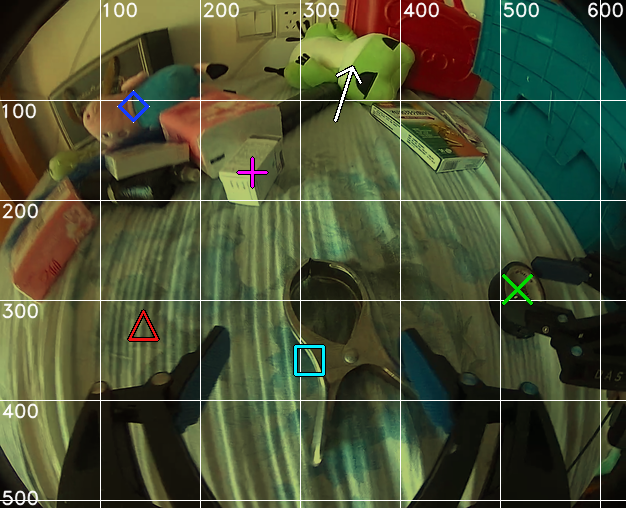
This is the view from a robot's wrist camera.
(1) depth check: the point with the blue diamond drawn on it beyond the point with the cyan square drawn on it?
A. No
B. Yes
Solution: B
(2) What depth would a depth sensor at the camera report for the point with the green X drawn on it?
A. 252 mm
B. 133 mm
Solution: B
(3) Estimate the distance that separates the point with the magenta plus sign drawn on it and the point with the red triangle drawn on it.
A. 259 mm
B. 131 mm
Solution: B
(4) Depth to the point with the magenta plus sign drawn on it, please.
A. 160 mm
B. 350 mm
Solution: A
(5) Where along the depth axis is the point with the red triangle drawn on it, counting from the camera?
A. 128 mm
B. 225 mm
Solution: A
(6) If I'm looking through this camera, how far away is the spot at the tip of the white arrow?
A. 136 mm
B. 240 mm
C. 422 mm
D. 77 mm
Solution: B
